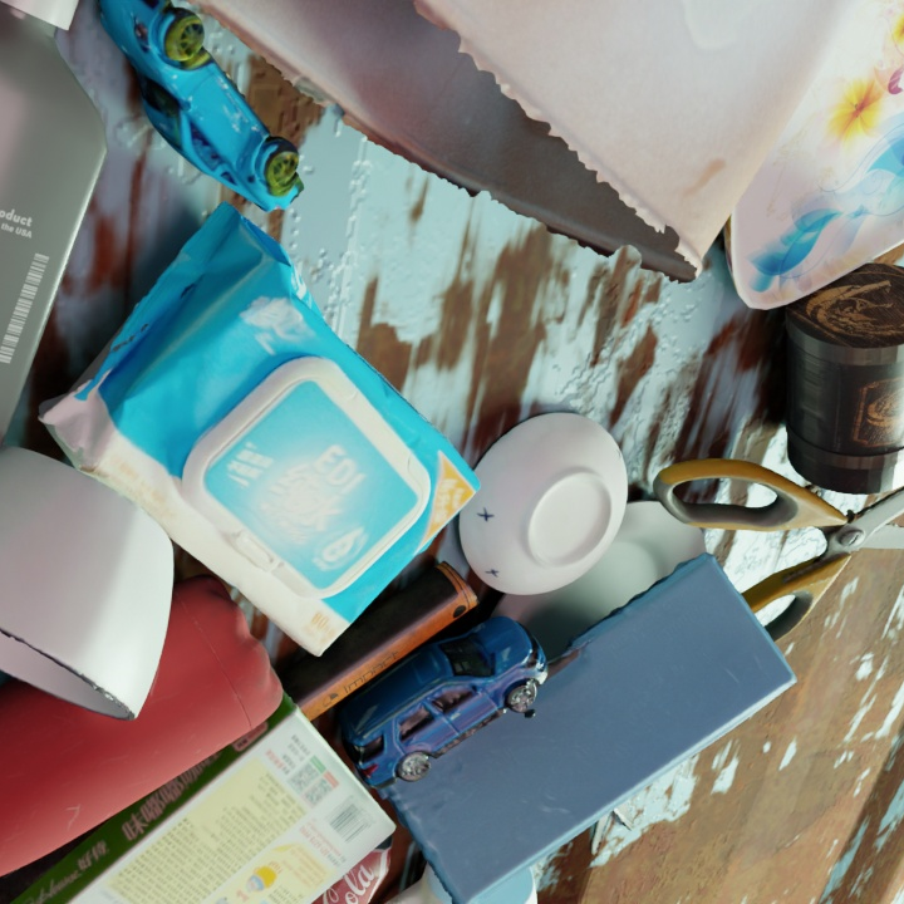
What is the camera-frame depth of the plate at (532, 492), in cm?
60.7
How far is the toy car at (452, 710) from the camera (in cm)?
61.6
